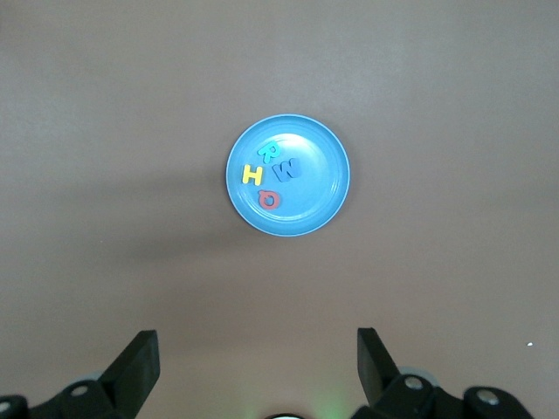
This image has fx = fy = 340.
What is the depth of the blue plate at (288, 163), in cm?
54.5
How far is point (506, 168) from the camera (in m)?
0.563
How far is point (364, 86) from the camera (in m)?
0.530
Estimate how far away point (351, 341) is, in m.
0.639
